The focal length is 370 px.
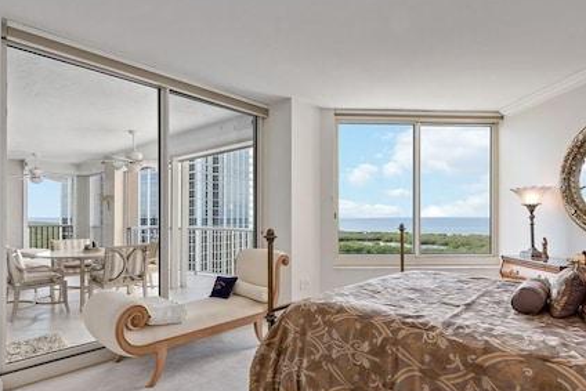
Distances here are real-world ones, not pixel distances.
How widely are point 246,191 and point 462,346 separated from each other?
363 cm

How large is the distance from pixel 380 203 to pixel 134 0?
3.64 meters

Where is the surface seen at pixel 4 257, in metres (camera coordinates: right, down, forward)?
(-1.97, 0.43, 2.59)

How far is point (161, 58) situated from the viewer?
3353mm

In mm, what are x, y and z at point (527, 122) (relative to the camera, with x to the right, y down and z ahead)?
(2777, -859, 4417)

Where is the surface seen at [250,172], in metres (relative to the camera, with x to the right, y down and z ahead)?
(-0.53, -0.29, 4.81)

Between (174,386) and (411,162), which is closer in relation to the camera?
(174,386)

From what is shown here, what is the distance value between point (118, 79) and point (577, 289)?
372 centimetres

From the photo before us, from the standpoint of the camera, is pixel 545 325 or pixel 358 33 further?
pixel 358 33

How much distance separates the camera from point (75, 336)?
3181 mm

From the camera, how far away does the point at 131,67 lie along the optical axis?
133 inches

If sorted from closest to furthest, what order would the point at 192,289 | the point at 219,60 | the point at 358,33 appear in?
the point at 358,33, the point at 219,60, the point at 192,289

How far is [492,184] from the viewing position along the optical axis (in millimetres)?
4922

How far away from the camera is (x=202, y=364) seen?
10.0 ft

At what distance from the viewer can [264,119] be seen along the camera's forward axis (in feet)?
15.8

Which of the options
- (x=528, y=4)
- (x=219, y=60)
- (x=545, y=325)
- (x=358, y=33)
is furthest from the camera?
(x=219, y=60)

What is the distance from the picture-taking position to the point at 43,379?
274cm

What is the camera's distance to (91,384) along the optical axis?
8.78ft

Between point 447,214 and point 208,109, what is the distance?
335 cm

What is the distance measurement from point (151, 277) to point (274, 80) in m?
2.35

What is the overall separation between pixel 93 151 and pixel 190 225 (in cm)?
133

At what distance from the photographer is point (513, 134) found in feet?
15.2
